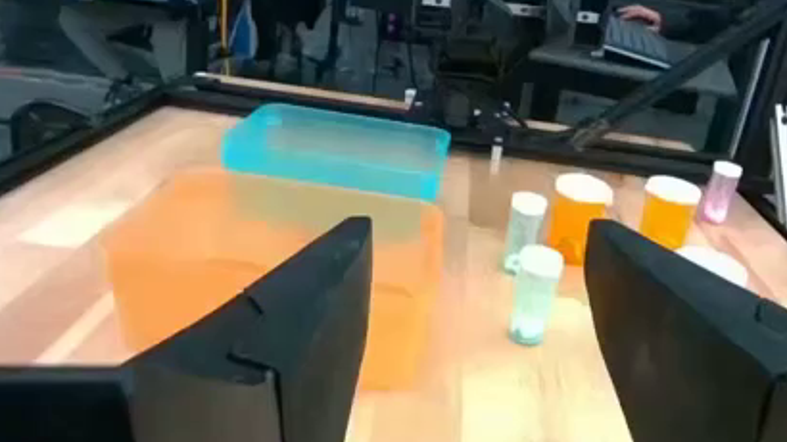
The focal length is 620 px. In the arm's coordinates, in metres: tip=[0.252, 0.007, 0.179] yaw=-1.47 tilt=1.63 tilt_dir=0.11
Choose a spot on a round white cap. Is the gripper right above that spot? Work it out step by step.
Round white cap: pixel (580, 185)
Spot straight below the gripper: below the picture
Offset right in the picture ≈ 0.136 m
Offset up in the picture ≈ 0.383 m
Picture right, in the arm's axes = (cos(yaw), sin(yaw)) = (cos(-1.47), sin(-1.47)) = (0.101, -0.995)
Picture up, in the arm's axes = (-sin(yaw), cos(yaw)) = (0.995, 0.101)
Move = offset right × picture right + offset up × picture up = 0.136 × (0.101, -0.995) + 0.383 × (0.995, 0.101) = (0.395, -0.097) m
Goal = tip + move = (0.252, 0.007) + (0.395, -0.097) = (0.647, -0.090) m
Length of the move = √(0.395² + (-0.097)²) = 0.407 m
Lined up (within 0.02 m)? 0.407 ≥ 0.02, so no
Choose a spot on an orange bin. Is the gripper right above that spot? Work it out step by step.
Orange bin: pixel (221, 223)
Spot straight below the gripper: below the picture
Offset right in the picture ≈ -0.134 m
Offset up in the picture ≈ 0.314 m
Picture right, in the arm's axes = (cos(yaw), sin(yaw)) = (cos(-1.47), sin(-1.47)) = (0.101, -0.995)
Picture up, in the arm's axes = (-sin(yaw), cos(yaw)) = (0.995, 0.101)
Move = offset right × picture right + offset up × picture up = -0.134 × (0.101, -0.995) + 0.314 × (0.995, 0.101) = (0.299, 0.165) m
Goal = tip + move = (0.252, 0.007) + (0.299, 0.165) = (0.551, 0.172) m
Length of the move = √(0.299² + 0.165²) = 0.342 m
Lined up (within 0.02 m)? 0.342 ≥ 0.02, so no
